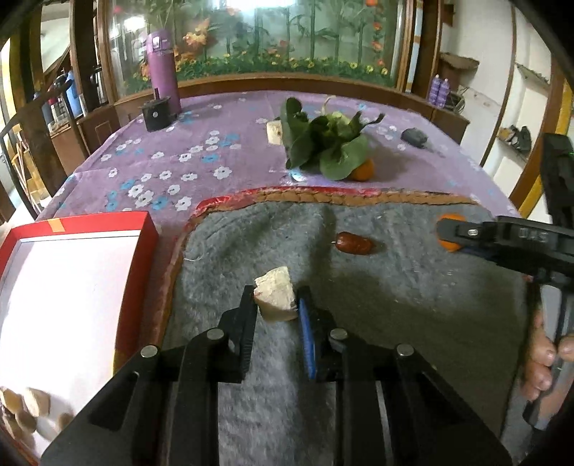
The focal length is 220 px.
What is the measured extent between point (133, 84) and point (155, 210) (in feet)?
4.343

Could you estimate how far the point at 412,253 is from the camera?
0.548 feet

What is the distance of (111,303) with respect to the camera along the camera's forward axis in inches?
4.98

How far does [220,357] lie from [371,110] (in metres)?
0.588

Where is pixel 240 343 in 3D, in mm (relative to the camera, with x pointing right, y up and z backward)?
(-13, -40, -75)

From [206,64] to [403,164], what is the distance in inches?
47.50

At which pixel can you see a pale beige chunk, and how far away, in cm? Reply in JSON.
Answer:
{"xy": [275, 293], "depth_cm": 10.4}

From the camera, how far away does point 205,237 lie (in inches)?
6.48

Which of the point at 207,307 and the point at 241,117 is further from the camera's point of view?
the point at 241,117

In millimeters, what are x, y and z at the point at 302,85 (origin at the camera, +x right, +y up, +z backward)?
(145, 829, -1020)

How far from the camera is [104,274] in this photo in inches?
5.57

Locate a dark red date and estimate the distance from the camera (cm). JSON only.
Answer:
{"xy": [353, 244], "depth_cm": 16.0}

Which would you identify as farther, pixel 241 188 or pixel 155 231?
pixel 241 188

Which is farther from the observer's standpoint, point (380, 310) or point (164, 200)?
point (164, 200)

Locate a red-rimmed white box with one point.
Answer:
[65, 287]

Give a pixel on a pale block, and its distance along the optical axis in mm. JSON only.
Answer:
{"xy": [274, 132], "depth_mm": 293}

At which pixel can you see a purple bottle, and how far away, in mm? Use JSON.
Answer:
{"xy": [163, 68], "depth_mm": 337}

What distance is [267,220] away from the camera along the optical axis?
0.178 m

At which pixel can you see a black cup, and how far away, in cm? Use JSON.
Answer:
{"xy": [156, 114], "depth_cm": 34.6}

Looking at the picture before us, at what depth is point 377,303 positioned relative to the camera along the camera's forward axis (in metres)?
0.139

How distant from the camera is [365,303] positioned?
0.139 meters

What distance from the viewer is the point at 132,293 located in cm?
12.0

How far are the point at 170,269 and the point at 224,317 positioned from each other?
7.9 centimetres
